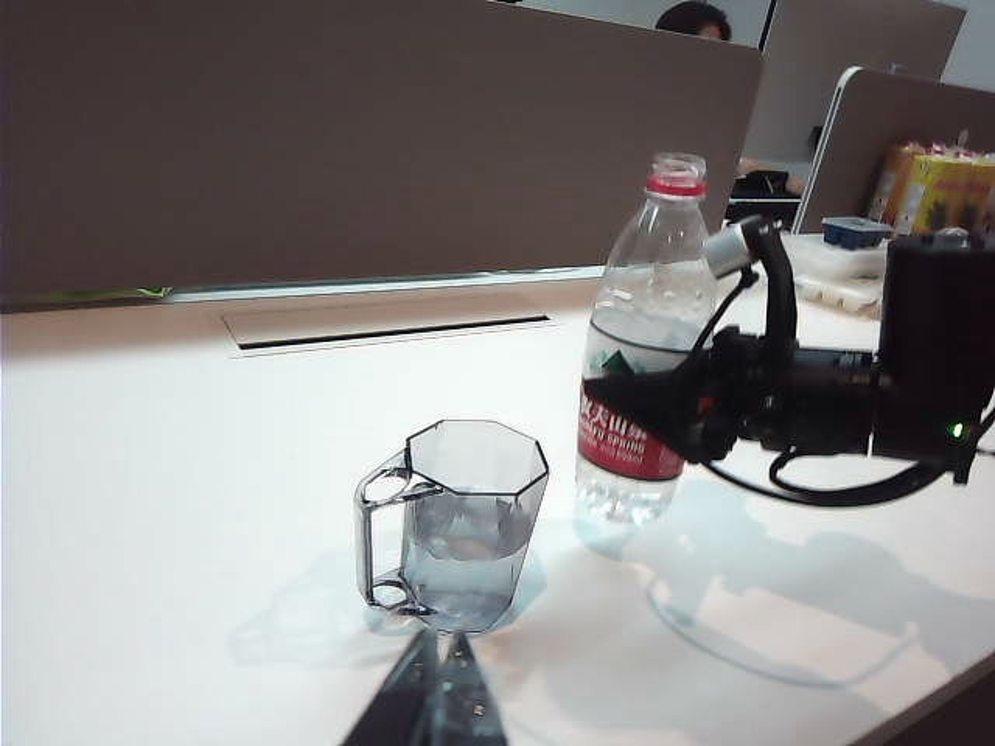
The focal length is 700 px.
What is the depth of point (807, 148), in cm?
164.2
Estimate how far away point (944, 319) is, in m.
0.346
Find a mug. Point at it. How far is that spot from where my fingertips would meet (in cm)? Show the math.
Where the fingertips would meet: pixel (441, 657), depth ≈ 9.5 cm
Mug: pixel (474, 474), depth ≈ 42.2 cm
Forward = object depth − fingertip depth = 42.2 − 9.5 = 32.7 cm
Right of the fingertips ≈ -1.2 cm
Down from the fingertips ≈ 2.2 cm
Distance = √(forward² + right² + down²) = √(32.7² + (-1.2)² + 2.2²) = 32.8 cm
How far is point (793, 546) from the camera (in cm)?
52.6
